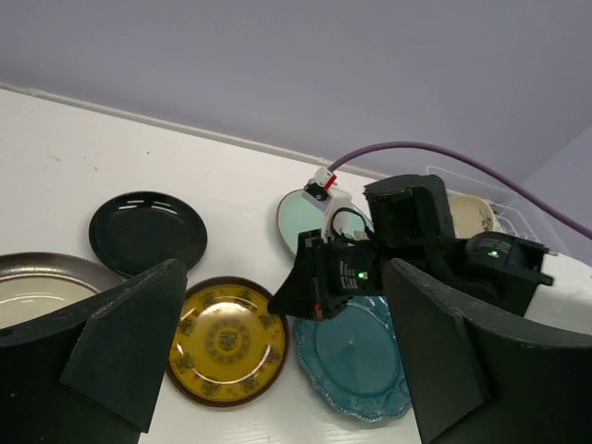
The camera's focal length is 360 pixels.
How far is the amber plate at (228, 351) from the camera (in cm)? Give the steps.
Real size: about 15.5 cm
Edge pixels: (213, 405), (249, 280)
Apparent size = sqrt((249 - 213)^2 + (405 - 280)^2) = 130 px
Distance from the camera = focal length * real size / apparent size = 360 * 15.5 / 130 = 42.9 cm
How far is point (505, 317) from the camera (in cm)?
8.6
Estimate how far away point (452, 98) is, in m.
0.726
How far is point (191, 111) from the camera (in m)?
0.679
